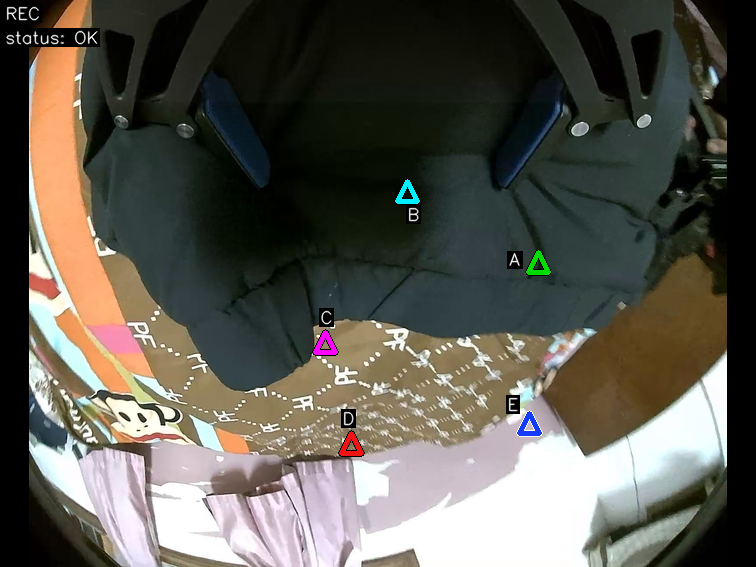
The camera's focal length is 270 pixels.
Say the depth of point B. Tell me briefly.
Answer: 0.111 m or so.
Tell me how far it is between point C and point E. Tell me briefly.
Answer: Estimated: 1.187 m.
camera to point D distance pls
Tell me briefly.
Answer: Depth: 0.624 m.
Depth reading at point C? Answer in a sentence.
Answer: It's about 0.268 m away.
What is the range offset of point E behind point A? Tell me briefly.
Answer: Around 0.804 m, I think.
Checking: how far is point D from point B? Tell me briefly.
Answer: Estimated: 0.747 m.
